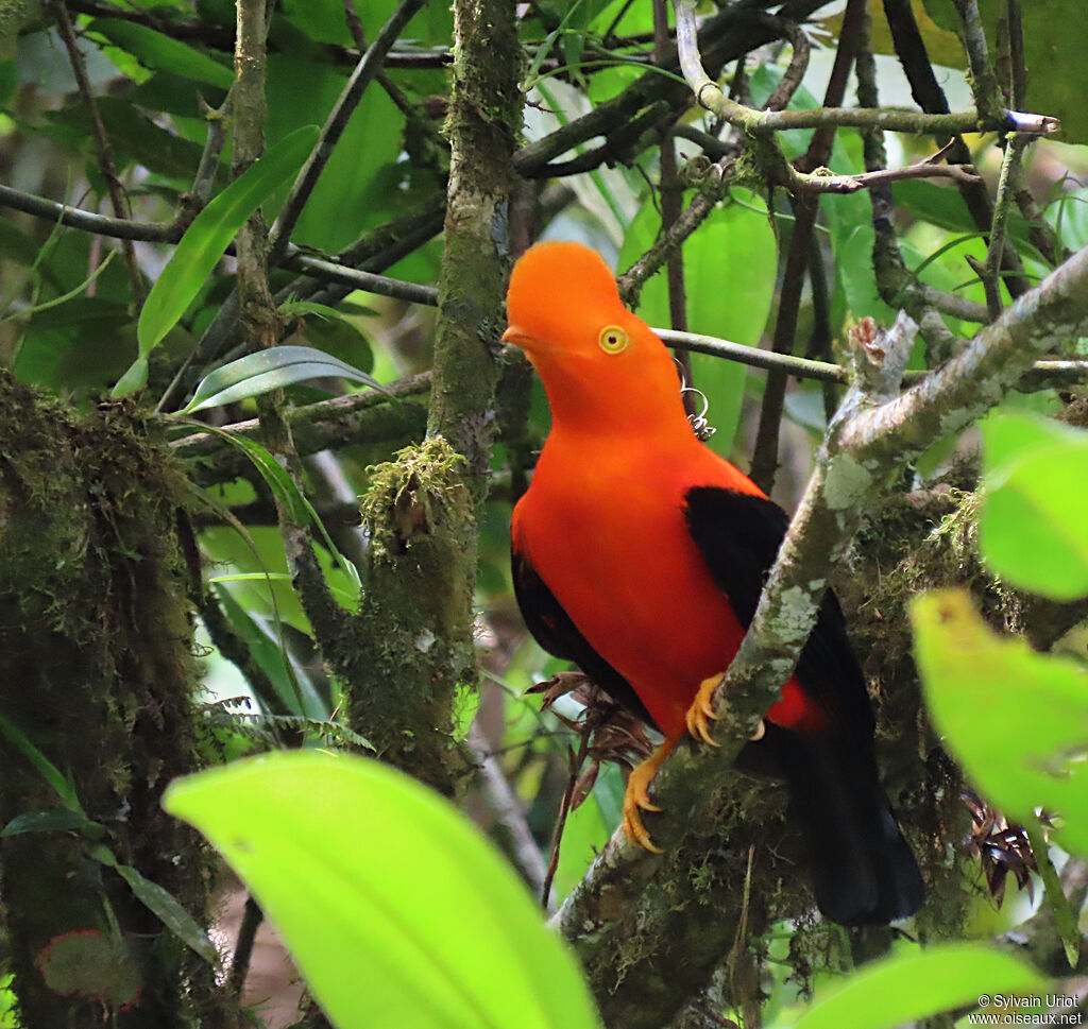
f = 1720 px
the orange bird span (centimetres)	28.0
